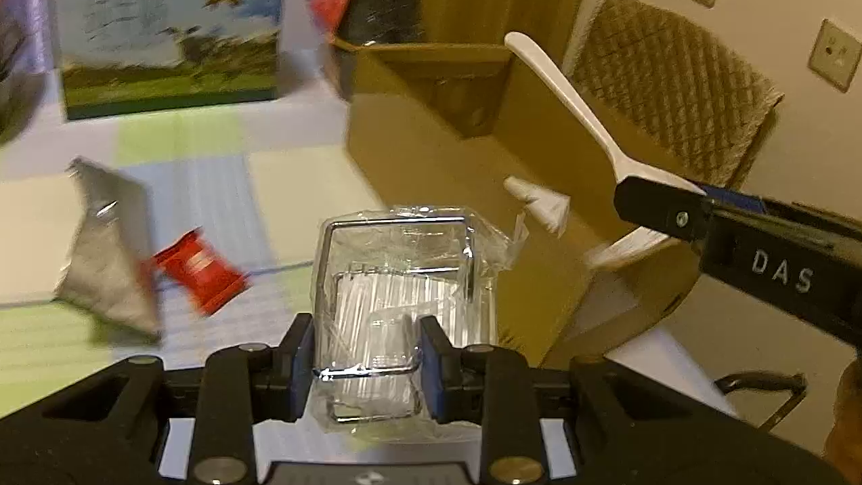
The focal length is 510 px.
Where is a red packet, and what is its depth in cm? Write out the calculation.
Position in the image: (198, 271)
Endpoints: (183, 288), (219, 254)
Apparent span = sqrt((219 - 183)^2 + (288 - 254)^2) = 50 px
True span ≈ 4.0 cm
Distance = focal length * true span / apparent span = 510 * 4.0 / 50 = 40.8 cm
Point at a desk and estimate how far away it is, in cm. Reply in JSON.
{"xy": [5, 313], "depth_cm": 32.2}
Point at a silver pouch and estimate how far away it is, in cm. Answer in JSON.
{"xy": [108, 246], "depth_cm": 33.4}
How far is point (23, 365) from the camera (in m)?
0.293
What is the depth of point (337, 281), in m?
0.176
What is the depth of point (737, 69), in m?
0.646
